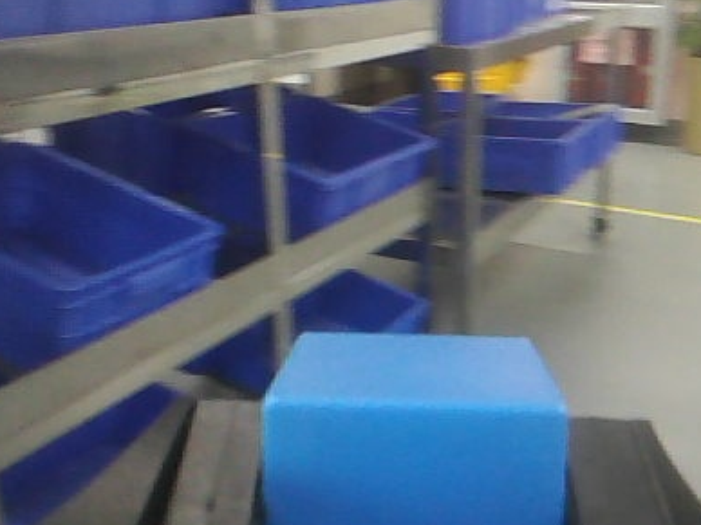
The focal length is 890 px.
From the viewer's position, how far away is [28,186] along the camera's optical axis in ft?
5.019

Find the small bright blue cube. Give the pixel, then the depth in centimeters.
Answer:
(414, 520), 9.7 centimeters

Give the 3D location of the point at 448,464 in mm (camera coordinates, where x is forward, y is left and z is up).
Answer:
(95, -11, -22)

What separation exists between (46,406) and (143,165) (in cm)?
67.5

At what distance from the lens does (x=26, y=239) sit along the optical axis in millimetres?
1544

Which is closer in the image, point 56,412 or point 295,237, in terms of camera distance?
point 56,412

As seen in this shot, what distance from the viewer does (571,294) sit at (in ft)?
10.903

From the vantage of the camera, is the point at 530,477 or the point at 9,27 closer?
the point at 530,477

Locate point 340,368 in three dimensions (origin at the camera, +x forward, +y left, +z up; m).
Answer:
(0.105, 0.001, -0.013)

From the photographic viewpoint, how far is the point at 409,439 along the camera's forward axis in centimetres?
9.5

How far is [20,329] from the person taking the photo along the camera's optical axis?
3.872 ft

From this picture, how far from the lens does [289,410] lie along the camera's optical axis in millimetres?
96

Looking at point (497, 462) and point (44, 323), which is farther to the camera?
point (44, 323)

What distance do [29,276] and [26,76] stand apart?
0.257 m

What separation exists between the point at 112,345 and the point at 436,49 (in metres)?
1.186

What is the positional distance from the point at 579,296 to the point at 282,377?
3322 mm

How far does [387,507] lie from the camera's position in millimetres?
97

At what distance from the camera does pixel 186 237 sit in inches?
55.56
